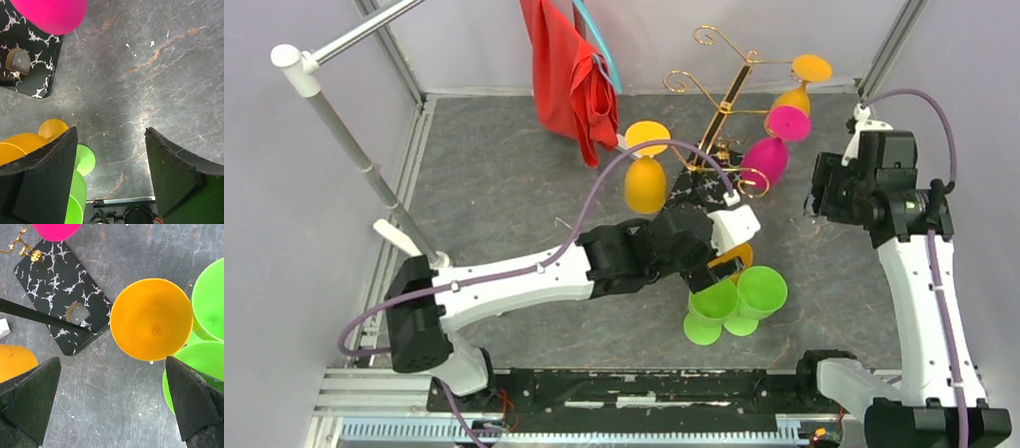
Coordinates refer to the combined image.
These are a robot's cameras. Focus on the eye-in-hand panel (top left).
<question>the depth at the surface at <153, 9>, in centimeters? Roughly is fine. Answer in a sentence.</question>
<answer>The surface at <153, 9> lies at roughly 34 cm from the camera.</answer>
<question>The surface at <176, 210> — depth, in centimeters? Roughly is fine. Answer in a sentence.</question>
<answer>The camera sees the surface at <176, 210> at a depth of 8 cm.</answer>
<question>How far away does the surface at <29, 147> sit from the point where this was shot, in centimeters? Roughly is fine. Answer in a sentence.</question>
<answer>From the lens, the surface at <29, 147> is about 24 cm away.</answer>
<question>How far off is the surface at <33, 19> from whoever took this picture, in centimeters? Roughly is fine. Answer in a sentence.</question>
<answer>The range from the camera to the surface at <33, 19> is 19 cm.</answer>
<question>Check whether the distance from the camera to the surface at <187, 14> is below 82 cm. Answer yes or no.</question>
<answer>Yes.</answer>
